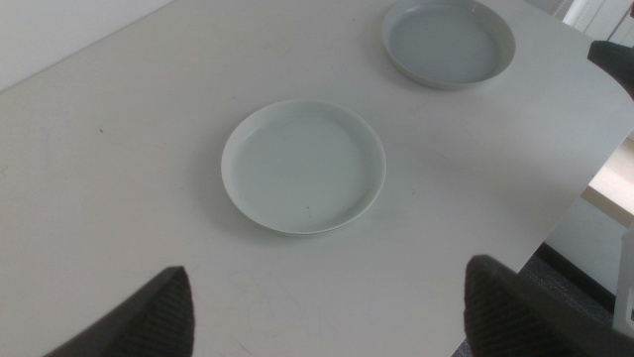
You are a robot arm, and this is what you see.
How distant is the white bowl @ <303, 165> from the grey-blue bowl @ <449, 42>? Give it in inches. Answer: 12.1 in
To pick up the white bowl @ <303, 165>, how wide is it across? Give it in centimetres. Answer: 18.7 cm
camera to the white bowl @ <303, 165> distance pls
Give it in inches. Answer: 21.1 in
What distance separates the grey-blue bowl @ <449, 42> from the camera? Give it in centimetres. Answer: 66.3 cm
